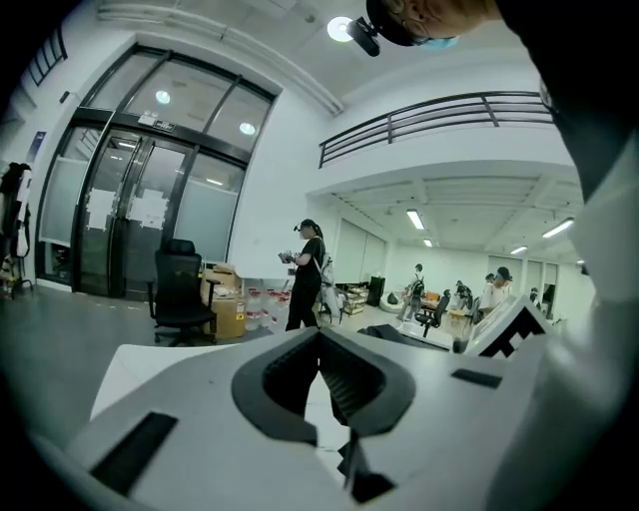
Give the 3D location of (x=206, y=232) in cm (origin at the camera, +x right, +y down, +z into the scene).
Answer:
(-180.8, -37.0, 208.5)

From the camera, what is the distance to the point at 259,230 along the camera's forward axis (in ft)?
7.84

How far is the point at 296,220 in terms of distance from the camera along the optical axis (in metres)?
2.86

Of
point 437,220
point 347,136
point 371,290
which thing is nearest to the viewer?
point 347,136

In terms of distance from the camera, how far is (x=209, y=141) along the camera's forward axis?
177.6 centimetres

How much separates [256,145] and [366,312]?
4847 mm

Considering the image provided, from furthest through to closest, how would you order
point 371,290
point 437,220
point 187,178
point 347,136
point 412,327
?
point 371,290 → point 437,220 → point 347,136 → point 187,178 → point 412,327

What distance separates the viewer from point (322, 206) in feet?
10.80

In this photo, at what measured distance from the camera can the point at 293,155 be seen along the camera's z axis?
2.62 meters

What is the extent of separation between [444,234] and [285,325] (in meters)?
5.21

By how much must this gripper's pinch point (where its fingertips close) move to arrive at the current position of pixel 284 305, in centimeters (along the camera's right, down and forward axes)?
(-49.4, 66.2, 191.5)

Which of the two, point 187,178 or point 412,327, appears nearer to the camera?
point 412,327

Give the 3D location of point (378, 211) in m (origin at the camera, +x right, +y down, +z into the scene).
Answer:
(1.599, -1.171, 3.769)

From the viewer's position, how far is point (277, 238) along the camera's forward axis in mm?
2632

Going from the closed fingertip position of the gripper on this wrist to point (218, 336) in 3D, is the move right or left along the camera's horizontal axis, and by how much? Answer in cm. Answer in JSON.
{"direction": "left", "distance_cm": 114.9}

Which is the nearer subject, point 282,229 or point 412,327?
point 412,327

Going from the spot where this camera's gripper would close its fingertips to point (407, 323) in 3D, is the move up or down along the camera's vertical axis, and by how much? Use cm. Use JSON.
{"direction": "down", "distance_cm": 72.2}

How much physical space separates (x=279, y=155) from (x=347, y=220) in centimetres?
237.0

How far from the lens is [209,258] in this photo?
2154 millimetres

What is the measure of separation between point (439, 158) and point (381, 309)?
4509mm

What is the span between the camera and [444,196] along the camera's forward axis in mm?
2173

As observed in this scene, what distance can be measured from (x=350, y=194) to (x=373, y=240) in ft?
8.60

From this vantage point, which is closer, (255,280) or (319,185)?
(255,280)

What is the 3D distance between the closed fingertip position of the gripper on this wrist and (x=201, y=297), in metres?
1.90

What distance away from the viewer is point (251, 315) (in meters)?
1.87

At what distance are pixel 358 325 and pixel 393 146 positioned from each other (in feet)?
11.20

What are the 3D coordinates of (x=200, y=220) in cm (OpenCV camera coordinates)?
(-187.4, -55.4, 199.7)
